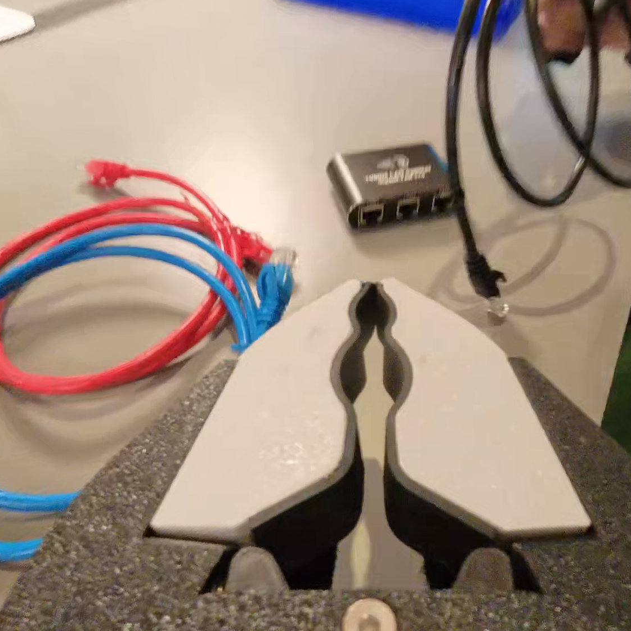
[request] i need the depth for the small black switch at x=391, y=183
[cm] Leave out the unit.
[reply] 27.2
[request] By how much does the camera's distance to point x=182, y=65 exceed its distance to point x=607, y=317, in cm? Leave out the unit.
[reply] 20.4
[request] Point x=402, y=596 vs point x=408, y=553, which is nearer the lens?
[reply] point x=402, y=596
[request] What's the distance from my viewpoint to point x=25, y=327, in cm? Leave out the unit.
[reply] 24.5
